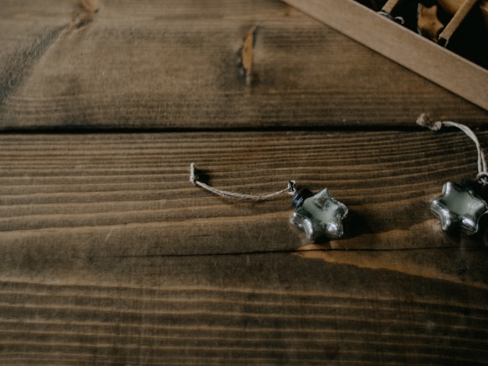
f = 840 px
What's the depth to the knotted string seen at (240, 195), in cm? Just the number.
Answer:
50.6
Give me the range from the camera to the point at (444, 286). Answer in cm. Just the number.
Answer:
48.5
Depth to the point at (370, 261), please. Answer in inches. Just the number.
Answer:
19.3
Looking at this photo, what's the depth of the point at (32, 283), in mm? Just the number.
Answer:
485
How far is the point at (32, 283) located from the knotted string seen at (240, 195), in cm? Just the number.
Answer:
13.0
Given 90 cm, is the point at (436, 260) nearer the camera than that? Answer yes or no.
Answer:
Yes
